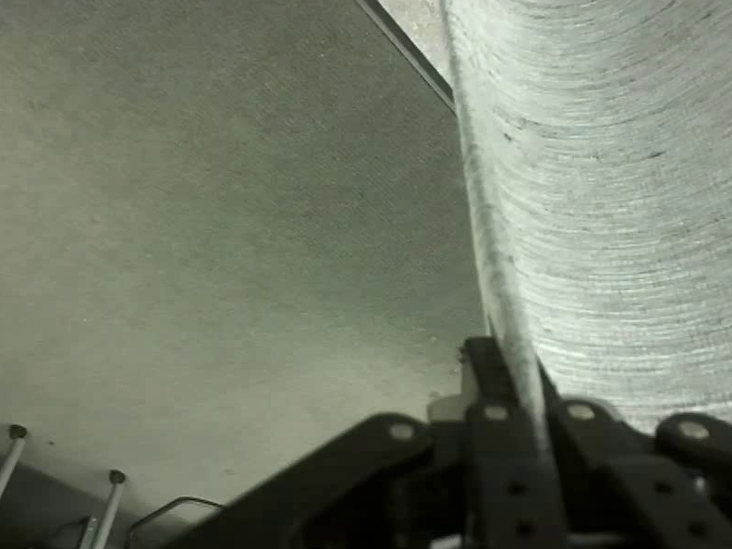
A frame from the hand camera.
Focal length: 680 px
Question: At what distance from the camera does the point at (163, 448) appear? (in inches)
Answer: About 112.7 in.

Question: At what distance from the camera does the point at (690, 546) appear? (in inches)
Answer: About 3.3 in.

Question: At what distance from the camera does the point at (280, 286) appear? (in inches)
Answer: About 84.8 in.

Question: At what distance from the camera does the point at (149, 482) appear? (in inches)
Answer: About 121.0 in.

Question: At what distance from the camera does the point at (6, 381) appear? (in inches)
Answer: About 101.9 in.

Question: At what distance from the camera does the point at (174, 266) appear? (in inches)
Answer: About 83.3 in.

